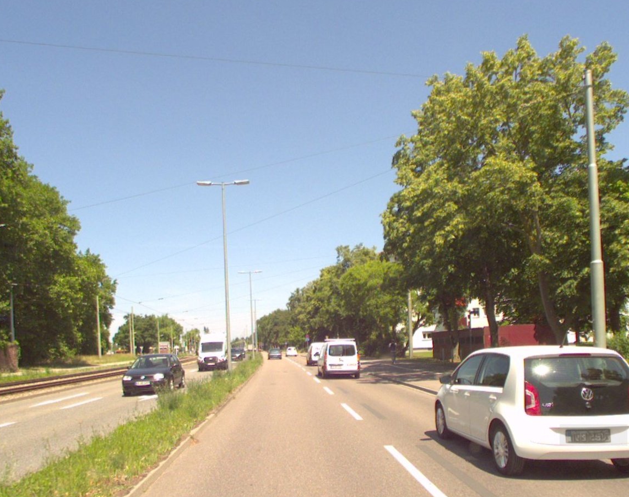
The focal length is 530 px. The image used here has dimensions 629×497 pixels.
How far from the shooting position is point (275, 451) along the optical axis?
24.3 ft

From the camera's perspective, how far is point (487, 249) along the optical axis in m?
25.0

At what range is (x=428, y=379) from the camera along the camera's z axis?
20671 millimetres

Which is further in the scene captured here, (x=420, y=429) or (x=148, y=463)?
(x=420, y=429)

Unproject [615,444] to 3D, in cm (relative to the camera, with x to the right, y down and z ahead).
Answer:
(294, 191, 522)

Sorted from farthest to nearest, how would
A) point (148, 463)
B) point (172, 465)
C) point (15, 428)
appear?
point (15, 428) > point (172, 465) > point (148, 463)

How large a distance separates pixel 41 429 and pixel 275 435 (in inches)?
210

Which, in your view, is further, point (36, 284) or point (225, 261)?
point (36, 284)

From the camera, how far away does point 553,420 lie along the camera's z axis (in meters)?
5.16

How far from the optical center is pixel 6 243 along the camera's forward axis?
4278cm

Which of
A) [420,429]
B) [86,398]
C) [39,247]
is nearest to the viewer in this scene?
[420,429]

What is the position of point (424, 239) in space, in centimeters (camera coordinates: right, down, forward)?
(429, -24, 2192)

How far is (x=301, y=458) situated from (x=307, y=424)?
331cm

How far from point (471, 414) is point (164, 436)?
443 centimetres

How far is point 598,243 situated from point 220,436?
46.5ft

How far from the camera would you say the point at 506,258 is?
2616 cm

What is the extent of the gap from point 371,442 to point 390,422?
2.24 metres

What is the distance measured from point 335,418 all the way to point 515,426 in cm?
572

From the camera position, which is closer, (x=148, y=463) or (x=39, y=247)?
(x=148, y=463)

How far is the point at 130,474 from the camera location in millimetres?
5535

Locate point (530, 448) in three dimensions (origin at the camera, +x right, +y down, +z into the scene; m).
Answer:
(2.19, 2.02, 5.36)

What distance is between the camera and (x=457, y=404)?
7631 mm

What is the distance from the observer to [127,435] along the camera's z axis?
792 centimetres
